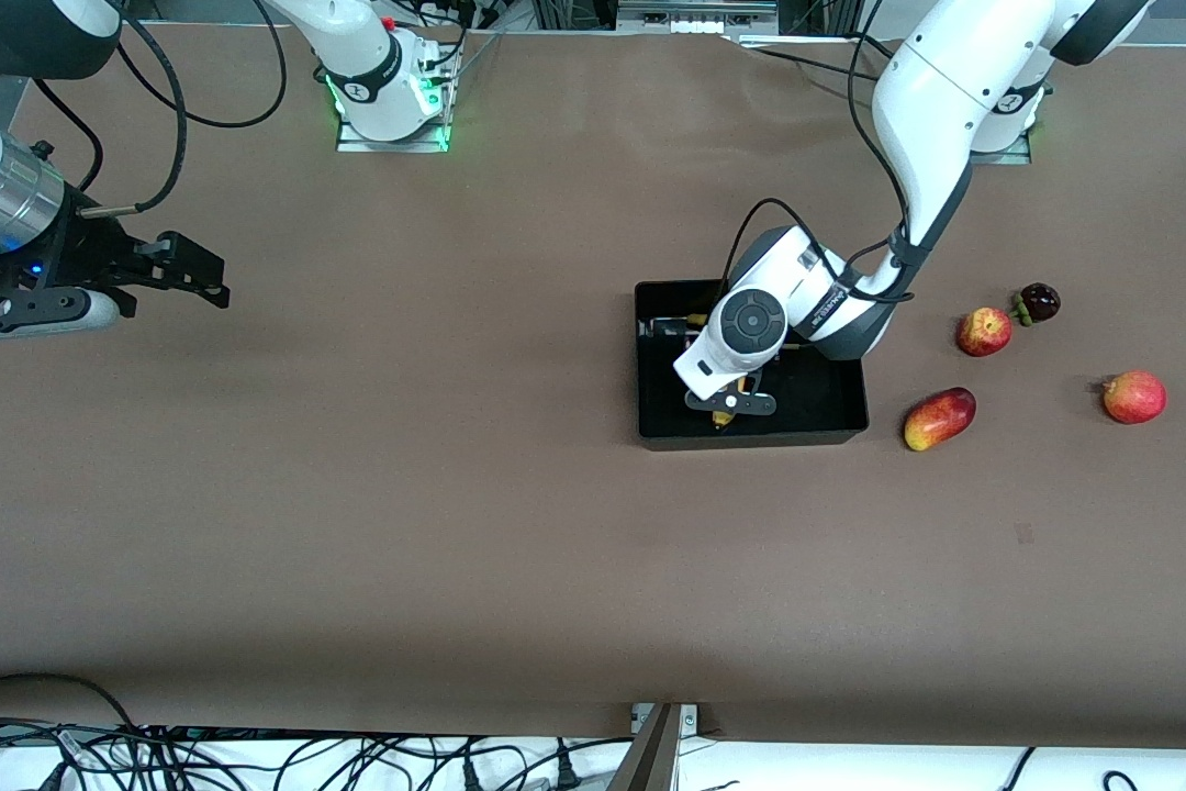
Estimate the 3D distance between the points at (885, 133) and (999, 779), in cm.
83.4
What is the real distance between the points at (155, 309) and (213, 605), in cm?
50.2
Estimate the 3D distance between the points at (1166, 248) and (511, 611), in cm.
119.8
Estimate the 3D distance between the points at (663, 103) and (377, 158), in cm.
51.3
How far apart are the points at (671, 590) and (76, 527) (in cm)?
87.4
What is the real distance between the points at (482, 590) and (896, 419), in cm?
66.2
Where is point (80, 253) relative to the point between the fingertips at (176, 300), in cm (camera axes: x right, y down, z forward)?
2.6, -1.8, -14.2
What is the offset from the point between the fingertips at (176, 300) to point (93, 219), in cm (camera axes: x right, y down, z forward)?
3.2, -4.5, -13.7
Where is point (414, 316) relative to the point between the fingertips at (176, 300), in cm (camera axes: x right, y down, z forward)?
6.3, -3.4, 45.7
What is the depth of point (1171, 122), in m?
1.28
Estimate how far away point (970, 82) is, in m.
0.66
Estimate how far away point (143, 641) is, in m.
0.99
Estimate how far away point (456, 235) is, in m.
1.21
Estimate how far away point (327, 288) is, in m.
1.17
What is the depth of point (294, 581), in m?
1.02
